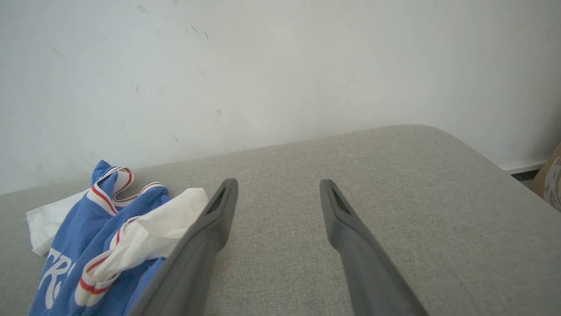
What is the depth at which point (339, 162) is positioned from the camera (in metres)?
0.332

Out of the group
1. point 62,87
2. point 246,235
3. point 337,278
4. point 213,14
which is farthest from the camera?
point 62,87

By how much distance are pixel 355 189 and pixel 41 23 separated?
2.030ft

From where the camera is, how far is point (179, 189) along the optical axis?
334 mm

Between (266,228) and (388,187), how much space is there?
0.162 m

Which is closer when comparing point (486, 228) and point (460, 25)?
point (486, 228)

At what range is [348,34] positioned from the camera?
41.1cm

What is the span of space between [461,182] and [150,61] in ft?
1.826

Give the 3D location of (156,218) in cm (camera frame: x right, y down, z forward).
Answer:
(-11.1, 5.7, 19.8)

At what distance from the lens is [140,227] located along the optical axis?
6.73 inches

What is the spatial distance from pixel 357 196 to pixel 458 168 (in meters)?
0.157

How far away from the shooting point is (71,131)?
504mm

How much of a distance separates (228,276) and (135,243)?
0.292 feet

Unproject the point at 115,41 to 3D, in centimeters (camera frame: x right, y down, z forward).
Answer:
(-30.7, -22.0, 39.9)

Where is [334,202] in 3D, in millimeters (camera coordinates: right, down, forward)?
(24, 19, 91)

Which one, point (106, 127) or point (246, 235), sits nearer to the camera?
point (246, 235)

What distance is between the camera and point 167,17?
1.251 feet

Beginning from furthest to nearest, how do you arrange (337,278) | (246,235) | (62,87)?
(62,87)
(246,235)
(337,278)

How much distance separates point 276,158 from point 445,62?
424 millimetres

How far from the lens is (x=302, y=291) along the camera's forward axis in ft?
0.609

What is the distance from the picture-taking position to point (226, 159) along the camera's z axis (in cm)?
39.6

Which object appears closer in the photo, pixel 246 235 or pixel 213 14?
pixel 246 235

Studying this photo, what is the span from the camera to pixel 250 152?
0.407 meters
